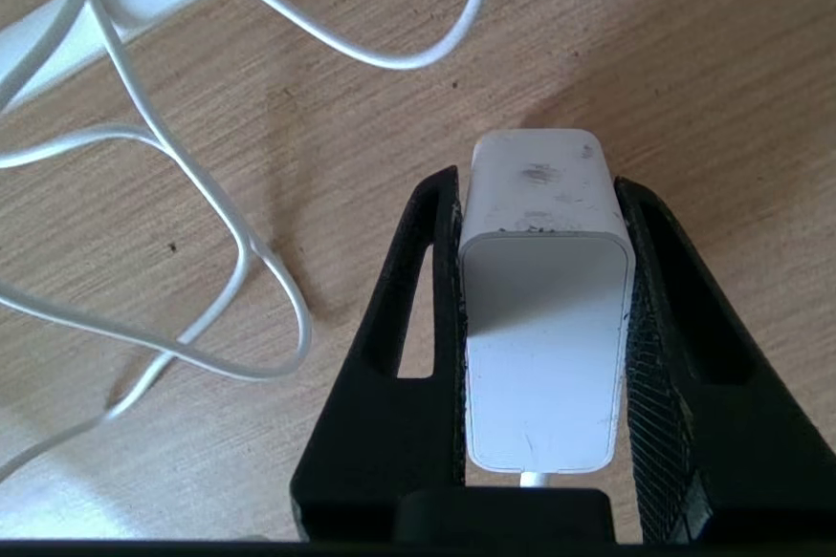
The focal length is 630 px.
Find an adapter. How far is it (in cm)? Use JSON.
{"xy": [545, 289], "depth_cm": 10.4}
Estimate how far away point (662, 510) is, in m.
0.083
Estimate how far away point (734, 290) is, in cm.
14.5
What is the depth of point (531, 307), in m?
0.106
